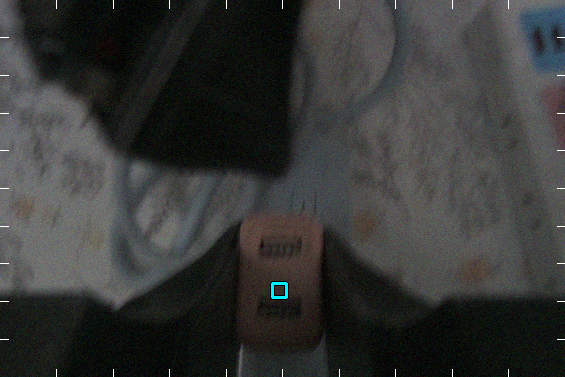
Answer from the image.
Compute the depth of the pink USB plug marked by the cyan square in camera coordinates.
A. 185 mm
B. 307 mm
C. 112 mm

C

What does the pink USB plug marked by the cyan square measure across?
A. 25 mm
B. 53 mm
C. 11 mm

A

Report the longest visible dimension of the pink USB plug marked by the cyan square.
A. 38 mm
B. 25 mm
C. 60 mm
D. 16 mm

A

